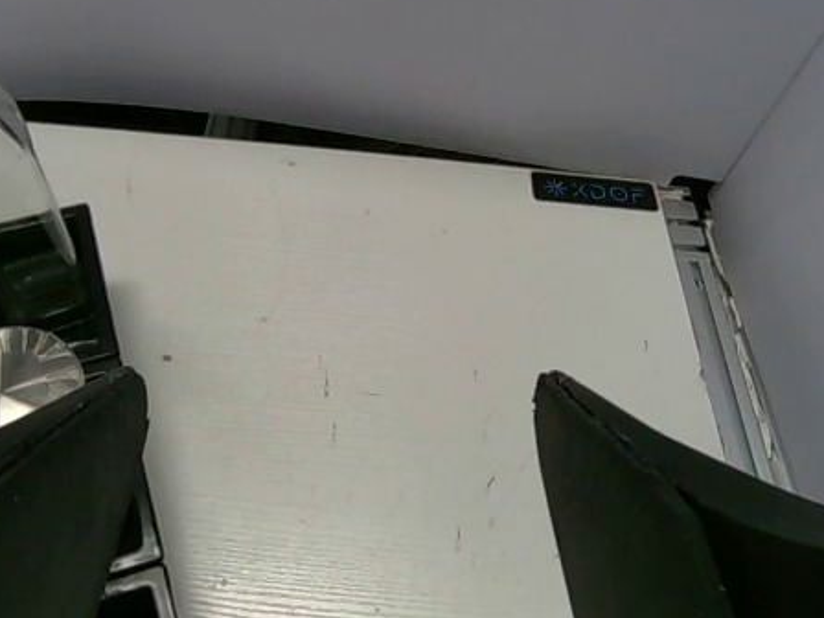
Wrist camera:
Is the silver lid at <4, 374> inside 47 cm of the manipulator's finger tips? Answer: yes
